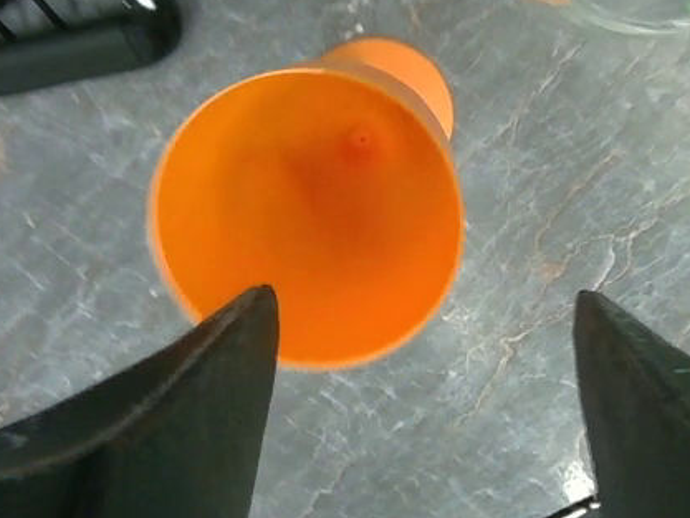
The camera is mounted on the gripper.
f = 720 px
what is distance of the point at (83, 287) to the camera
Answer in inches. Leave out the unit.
15.7
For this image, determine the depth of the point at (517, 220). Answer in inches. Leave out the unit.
13.8
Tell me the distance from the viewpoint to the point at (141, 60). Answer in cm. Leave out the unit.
33.0
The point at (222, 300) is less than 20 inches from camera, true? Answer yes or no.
yes
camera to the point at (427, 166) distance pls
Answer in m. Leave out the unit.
0.195
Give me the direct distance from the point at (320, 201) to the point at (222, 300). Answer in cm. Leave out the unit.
4.2
